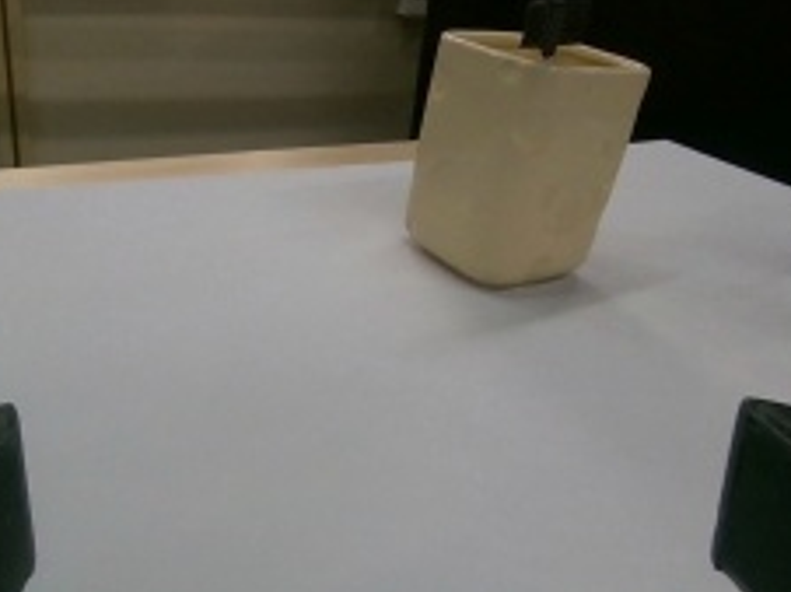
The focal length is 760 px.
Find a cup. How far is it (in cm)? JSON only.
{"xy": [516, 159], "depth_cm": 34.3}
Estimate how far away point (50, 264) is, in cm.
35.4
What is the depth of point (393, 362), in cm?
31.8
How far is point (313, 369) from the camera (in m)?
0.305
